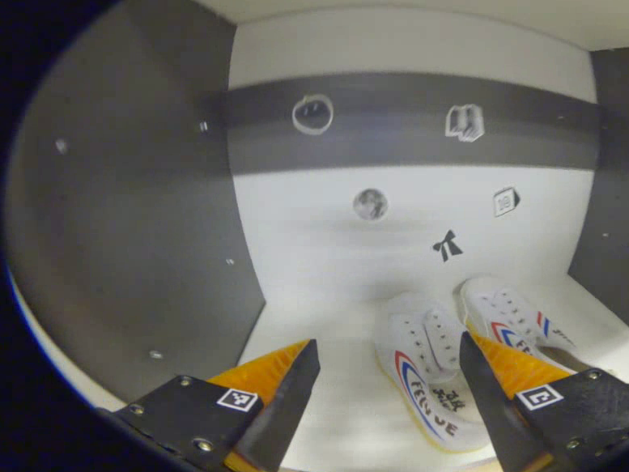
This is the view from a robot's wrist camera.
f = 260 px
Give me the depth of pixel (x=354, y=144). Give it in cm. Answer in a sentence.
Measured from the camera, pixel (x=354, y=144) is 27.9 cm away.
Ranking pixel (x=519, y=193) and pixel (x=177, y=138) by distance from the camera, which comes out farther? Answer in a sentence.
Checking pixel (x=519, y=193) against pixel (x=177, y=138), the farther from the camera turns out to be pixel (x=519, y=193).
Can you tell how far pixel (x=326, y=136) is from the camera in cm? Answer in a sentence.
The z-distance from the camera to pixel (x=326, y=136) is 28.2 cm.
I'd like the distance from the camera to pixel (x=320, y=186). Give it in cm. Answer in a sentence.
From where the picture was taken, pixel (x=320, y=186) is about 31.1 cm away.
distance from pixel (x=354, y=144) to pixel (x=177, y=138) in cm? Tell me briefly.
Straight-line distance, pixel (x=354, y=144) to pixel (x=177, y=138): 19.6 cm.
Work out how far pixel (x=533, y=91) is from the camera's viewpoint. Give it in cm. Answer in a sentence.
Pixel (x=533, y=91) sits 18.8 cm from the camera.
camera to pixel (x=400, y=34) distance pls
Give it in cm. Answer in a sentence.
The distance between the lens and pixel (x=400, y=34) is 20.1 cm.
